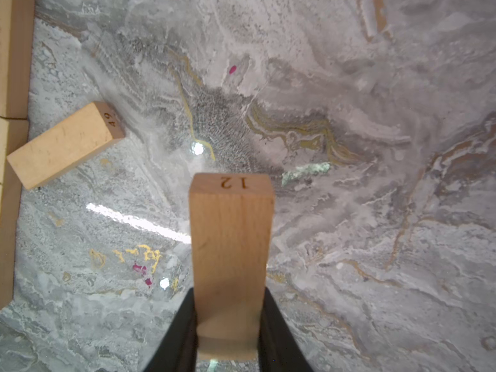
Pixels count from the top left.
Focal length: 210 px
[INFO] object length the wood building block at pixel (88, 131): 77 mm
